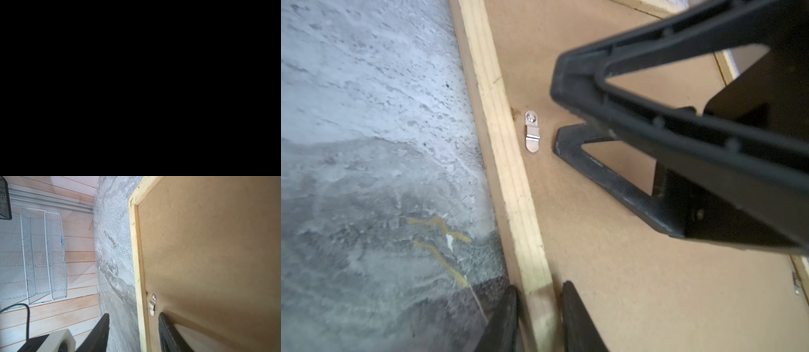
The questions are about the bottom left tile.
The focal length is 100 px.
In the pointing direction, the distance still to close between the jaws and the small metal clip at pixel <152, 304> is 0.7 in.
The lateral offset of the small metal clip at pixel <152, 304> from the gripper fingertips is 0.9 in right.
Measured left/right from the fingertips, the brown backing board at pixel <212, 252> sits 1.9 in right.
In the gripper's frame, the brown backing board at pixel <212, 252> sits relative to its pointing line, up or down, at 2.6 in up.
